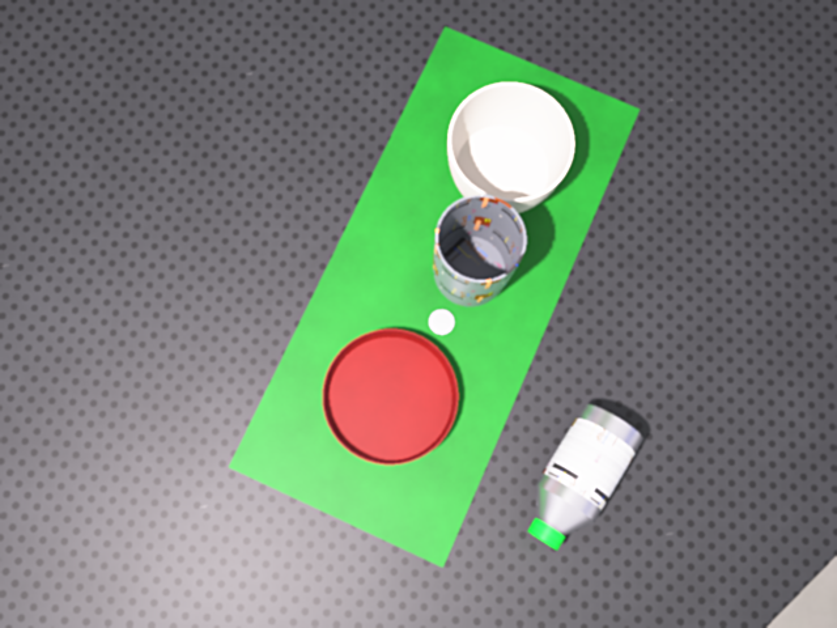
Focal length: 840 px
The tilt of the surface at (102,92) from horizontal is 0°.
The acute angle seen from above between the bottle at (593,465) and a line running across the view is 57°.
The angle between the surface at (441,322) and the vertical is 90°.
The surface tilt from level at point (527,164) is 0°.
